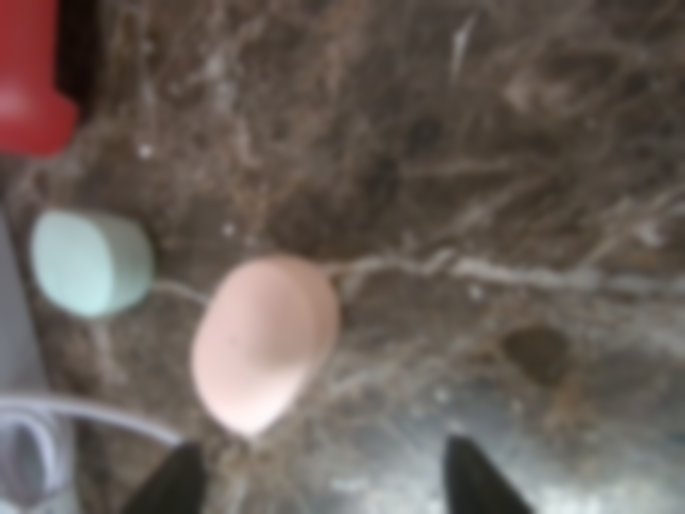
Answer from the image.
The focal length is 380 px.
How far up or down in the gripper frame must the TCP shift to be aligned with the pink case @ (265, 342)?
Go 10 millimetres up.
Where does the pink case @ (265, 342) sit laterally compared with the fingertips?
Probably 19 millimetres to the left.
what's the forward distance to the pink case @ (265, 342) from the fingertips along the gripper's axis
30 millimetres or so.
